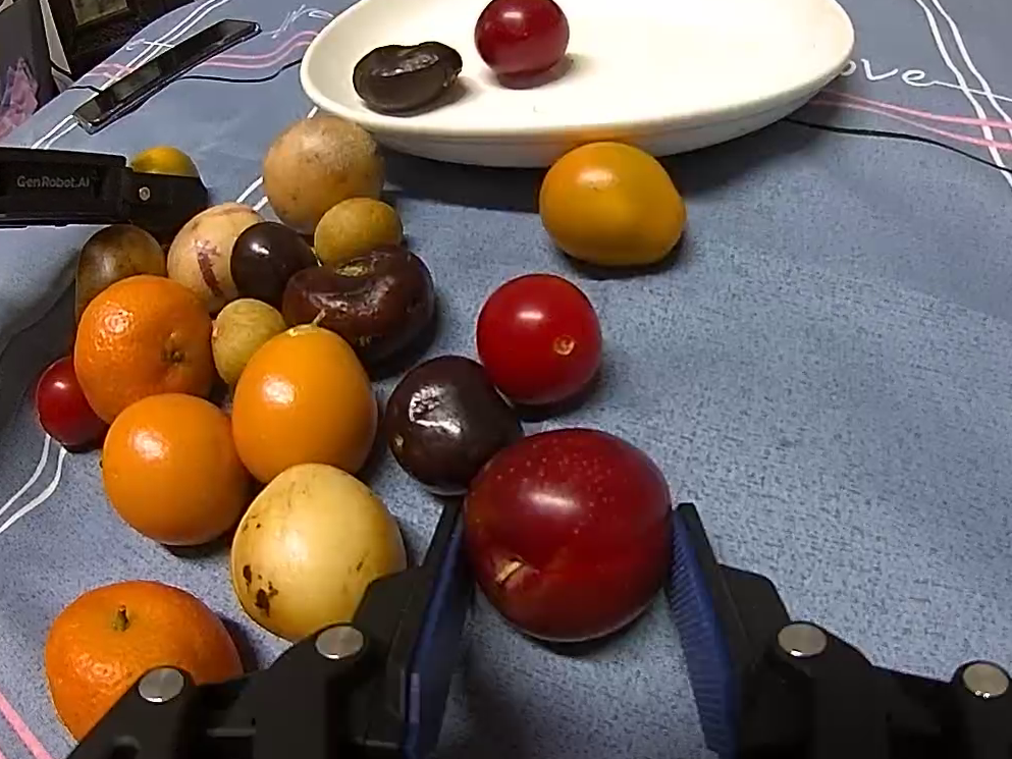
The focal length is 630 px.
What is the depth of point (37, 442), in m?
0.159
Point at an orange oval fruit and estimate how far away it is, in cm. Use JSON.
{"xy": [171, 470], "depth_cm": 11.9}
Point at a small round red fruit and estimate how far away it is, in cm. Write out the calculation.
Pixel: (539, 327)
Edges: (525, 275), (551, 404)
Span in pixels = √((551 − 525)² + (404 − 275)²) = 132 px
Real span ≈ 3.0 cm
Depth = focal length × real span / span in pixels = 630 × 3.0 / 132 = 14.3 cm
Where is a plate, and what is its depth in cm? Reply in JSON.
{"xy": [697, 46], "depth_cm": 27.4}
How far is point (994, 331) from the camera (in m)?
0.155
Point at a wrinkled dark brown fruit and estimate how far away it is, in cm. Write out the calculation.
Pixel: (448, 419)
Edges: (401, 465), (490, 379)
Span in pixels = √((490 − 401)² + (465 − 379)²) = 124 px
Real span ≈ 2.7 cm
Depth = focal length × real span / span in pixels = 630 × 2.7 / 124 = 13.7 cm
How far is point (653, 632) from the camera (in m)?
0.117
